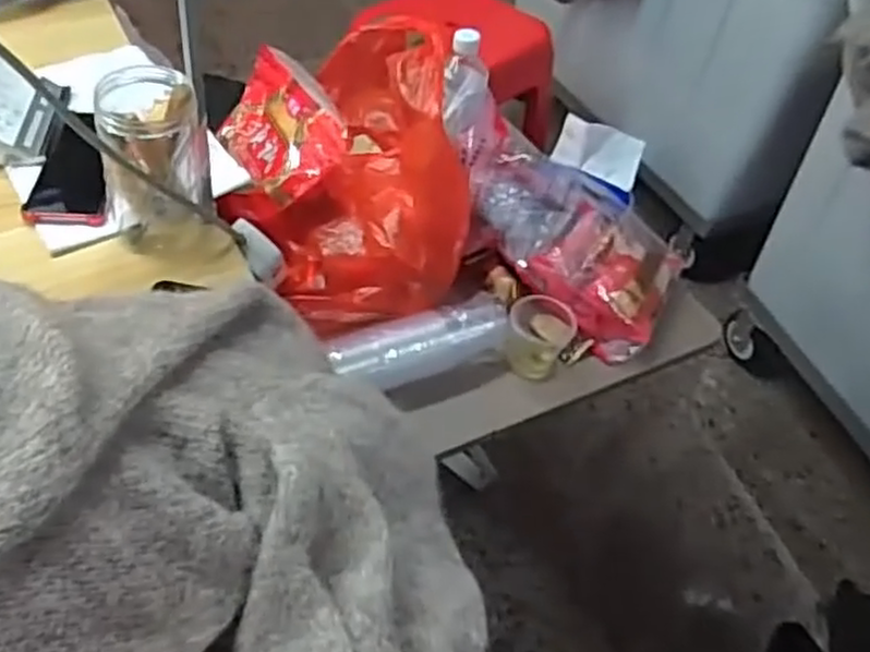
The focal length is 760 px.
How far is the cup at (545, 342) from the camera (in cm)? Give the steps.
Opposite edges: (541, 295), (541, 380)
Real span ≈ 9.4 cm
Apparent span = 380 − 295 = 85 px
Distance = focal length × real span ÷ apparent span = 760 × 9.4 ÷ 85 = 84.0 cm
